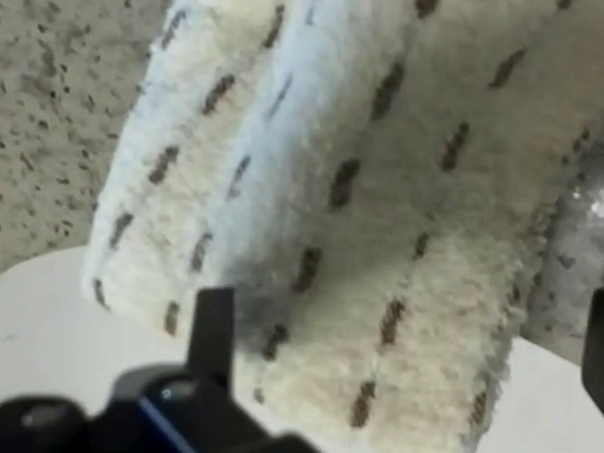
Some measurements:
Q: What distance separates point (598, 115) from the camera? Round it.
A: 6 in.
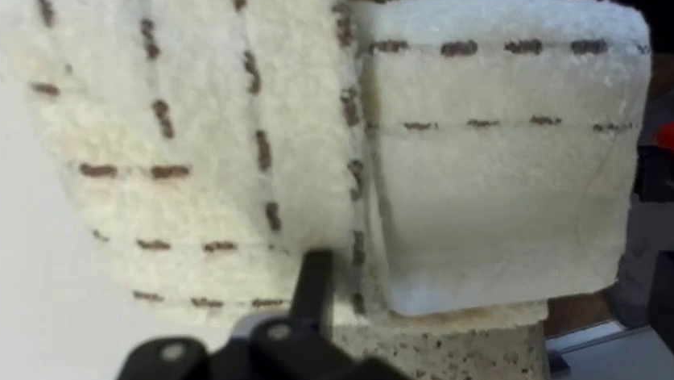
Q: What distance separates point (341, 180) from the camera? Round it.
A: 6 in.
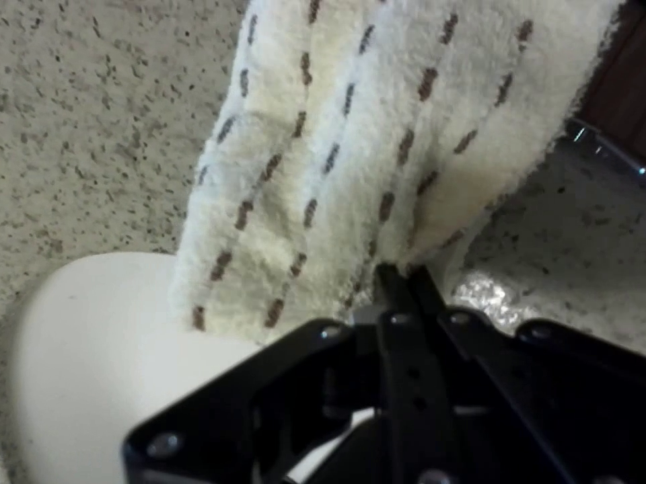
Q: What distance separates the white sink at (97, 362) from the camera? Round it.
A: 12 in.
